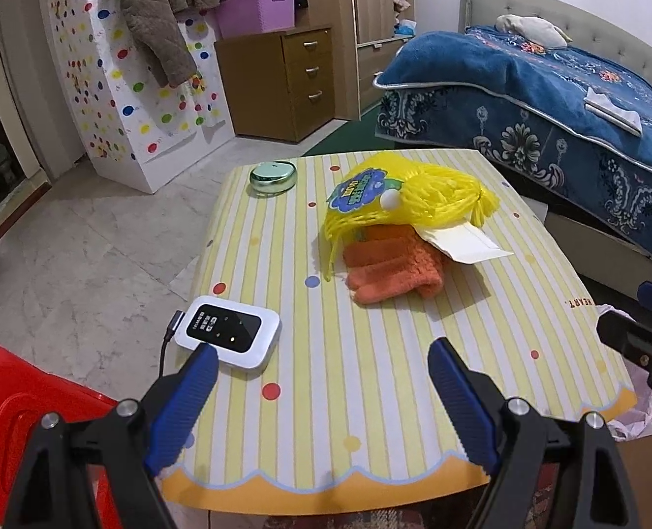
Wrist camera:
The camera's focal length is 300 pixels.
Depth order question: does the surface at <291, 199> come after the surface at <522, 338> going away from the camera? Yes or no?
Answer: Yes
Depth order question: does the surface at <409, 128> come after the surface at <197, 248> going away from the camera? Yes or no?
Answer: No
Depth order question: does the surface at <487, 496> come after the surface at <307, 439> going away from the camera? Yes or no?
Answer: No
